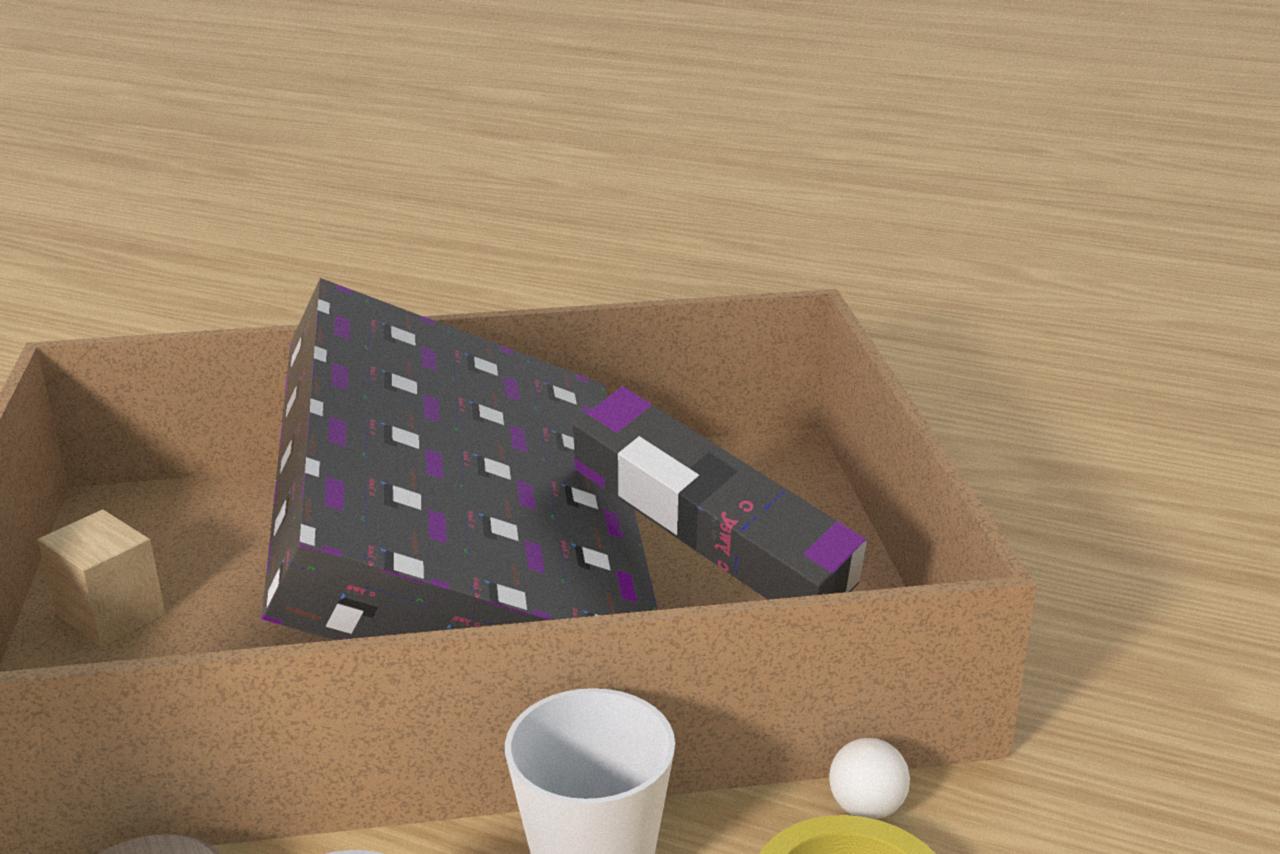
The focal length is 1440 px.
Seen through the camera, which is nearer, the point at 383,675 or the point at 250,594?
the point at 383,675

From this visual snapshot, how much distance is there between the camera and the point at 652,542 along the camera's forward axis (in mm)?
1012

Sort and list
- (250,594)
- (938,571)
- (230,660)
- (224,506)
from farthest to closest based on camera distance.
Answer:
(224,506) → (250,594) → (938,571) → (230,660)

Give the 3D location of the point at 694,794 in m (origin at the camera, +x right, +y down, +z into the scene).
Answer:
(0.030, 0.204, 0.796)

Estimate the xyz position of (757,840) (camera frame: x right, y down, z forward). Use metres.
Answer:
(0.063, 0.220, 0.765)

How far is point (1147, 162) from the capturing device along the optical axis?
173.9cm

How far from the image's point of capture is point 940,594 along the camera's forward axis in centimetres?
75.6

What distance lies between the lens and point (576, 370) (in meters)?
1.10

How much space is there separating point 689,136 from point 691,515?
42.79 inches

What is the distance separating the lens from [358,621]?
0.75 m

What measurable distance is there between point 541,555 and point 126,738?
0.24 metres

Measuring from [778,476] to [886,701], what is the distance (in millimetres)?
326

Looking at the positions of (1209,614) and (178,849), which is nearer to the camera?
(178,849)

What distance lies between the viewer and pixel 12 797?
73.0cm

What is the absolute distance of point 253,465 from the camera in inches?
43.24

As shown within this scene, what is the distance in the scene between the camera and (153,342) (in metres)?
1.04

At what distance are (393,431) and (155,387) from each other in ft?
1.00
